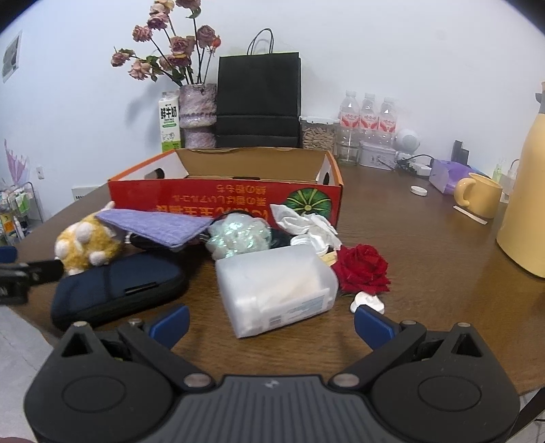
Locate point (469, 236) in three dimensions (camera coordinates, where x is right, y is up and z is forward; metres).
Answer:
(0.340, 0.017, 0.340)

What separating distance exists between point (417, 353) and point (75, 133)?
4.923 ft

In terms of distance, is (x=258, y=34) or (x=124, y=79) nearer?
(x=258, y=34)

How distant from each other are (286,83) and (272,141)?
0.183 m

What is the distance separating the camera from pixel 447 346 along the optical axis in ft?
0.210

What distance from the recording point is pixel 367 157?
0.668m

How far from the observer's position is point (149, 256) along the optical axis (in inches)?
8.98

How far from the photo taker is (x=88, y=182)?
1054 millimetres

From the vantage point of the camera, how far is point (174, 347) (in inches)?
6.95

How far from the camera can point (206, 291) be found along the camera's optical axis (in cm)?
23.4

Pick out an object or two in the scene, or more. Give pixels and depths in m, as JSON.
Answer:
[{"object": "milk carton", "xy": [169, 122], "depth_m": 0.747}, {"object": "translucent plastic container", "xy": [276, 290], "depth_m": 0.182}, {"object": "red cardboard box", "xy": [225, 201], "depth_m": 0.306}]

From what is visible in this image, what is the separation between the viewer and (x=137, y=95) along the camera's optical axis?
797 mm

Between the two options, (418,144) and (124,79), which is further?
(124,79)

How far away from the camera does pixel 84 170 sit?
1.021 m

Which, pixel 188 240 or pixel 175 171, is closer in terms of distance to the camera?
pixel 188 240

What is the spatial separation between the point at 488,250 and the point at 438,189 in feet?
0.947

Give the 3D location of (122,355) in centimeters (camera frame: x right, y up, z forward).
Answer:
(-5.5, -4.0, 7.4)

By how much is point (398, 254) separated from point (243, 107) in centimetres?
62.8
